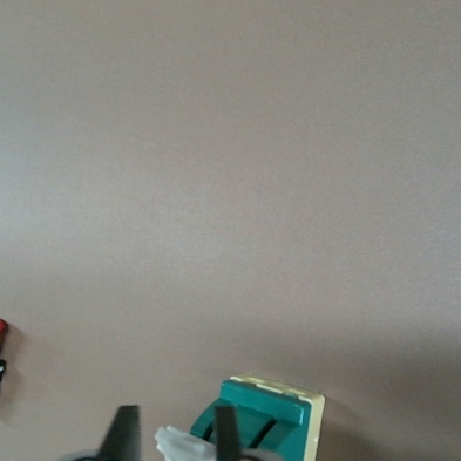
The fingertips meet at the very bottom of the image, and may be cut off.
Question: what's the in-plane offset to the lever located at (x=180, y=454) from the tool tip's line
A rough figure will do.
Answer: 0 cm right and 1 cm down.

